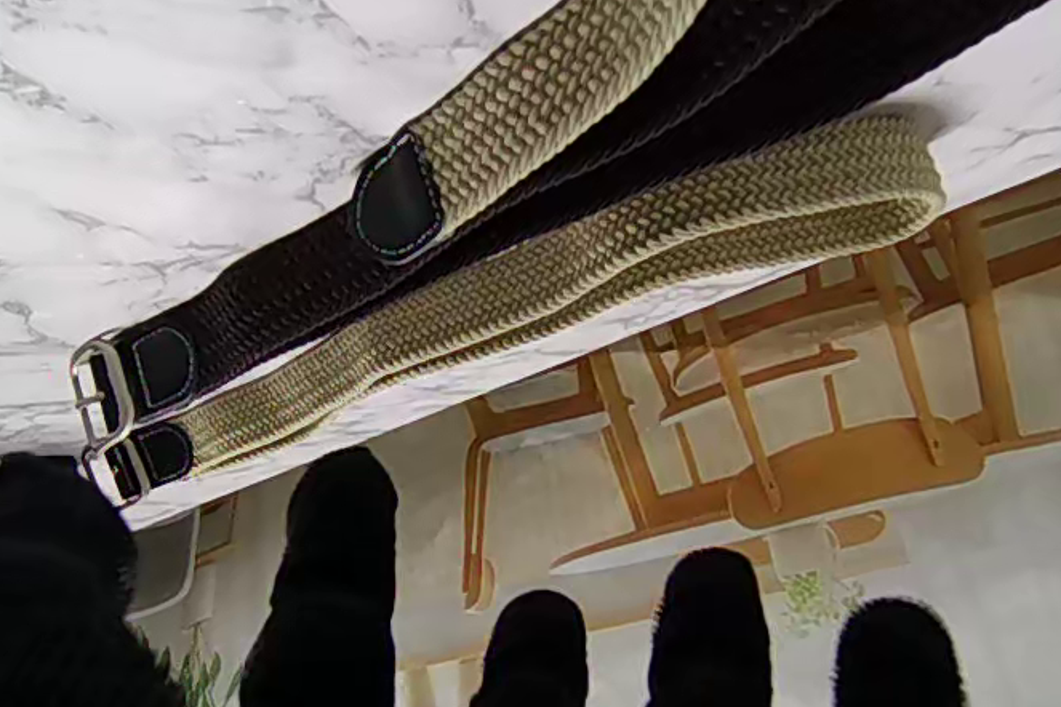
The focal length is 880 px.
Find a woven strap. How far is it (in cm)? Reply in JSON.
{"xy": [853, 173], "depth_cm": 30.1}
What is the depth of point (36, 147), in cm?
22.1
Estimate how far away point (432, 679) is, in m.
0.775
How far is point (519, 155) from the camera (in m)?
0.222
